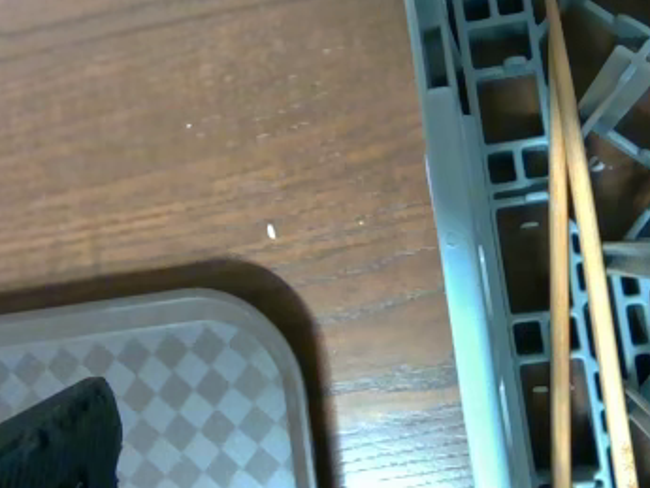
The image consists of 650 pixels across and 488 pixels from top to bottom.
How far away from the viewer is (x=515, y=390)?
0.700ft

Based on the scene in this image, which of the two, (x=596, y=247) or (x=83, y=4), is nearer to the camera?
(x=596, y=247)

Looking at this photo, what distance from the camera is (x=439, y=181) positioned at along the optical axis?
0.159 meters

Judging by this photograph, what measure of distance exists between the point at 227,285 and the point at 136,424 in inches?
2.91

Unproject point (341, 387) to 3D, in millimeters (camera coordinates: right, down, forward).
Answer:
(8, 61, 267)

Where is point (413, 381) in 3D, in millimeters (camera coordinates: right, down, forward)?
(38, 58, 259)

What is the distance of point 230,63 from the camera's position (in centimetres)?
28.5

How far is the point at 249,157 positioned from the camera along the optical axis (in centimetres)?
28.1

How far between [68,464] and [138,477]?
0.715ft

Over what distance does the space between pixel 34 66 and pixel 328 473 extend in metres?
0.237

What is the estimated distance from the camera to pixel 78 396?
9.2 centimetres

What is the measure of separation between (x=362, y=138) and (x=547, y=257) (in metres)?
0.094

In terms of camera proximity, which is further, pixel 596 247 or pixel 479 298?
pixel 596 247

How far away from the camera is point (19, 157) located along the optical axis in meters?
0.312

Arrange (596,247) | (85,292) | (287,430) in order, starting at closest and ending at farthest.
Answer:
(596,247) → (287,430) → (85,292)

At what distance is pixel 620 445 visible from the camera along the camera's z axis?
213 mm

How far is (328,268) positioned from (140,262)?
8.9 cm

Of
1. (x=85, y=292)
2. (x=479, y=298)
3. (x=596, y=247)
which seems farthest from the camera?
(x=85, y=292)

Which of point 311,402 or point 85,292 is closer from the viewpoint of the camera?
point 311,402

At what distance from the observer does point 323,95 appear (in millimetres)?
273

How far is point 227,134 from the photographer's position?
0.284m

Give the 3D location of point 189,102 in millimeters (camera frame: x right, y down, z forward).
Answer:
(-62, -66, 290)

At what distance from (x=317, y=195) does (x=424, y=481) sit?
0.129 m
